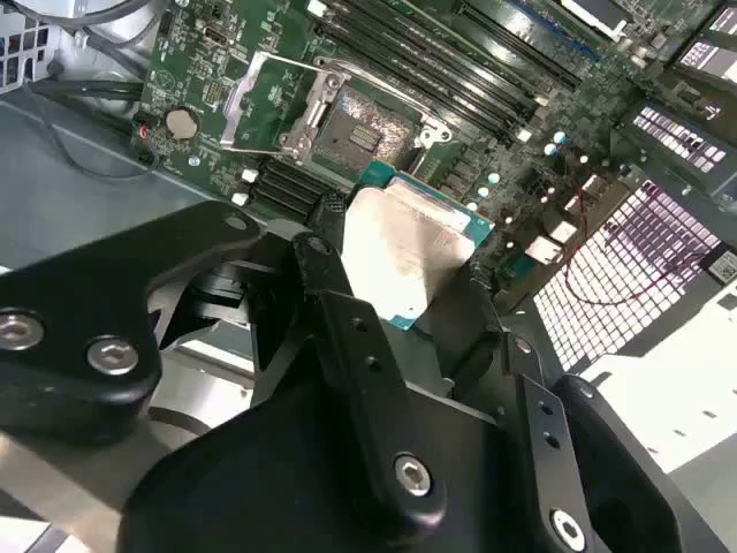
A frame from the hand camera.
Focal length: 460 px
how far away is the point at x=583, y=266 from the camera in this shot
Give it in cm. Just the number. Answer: 30.7
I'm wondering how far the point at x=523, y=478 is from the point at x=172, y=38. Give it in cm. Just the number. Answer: 30.9
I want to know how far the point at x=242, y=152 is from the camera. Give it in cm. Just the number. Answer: 32.0
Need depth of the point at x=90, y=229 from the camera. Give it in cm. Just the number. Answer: 25.4
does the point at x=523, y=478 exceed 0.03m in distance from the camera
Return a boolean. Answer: true
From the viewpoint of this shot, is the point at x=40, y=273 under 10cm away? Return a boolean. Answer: true
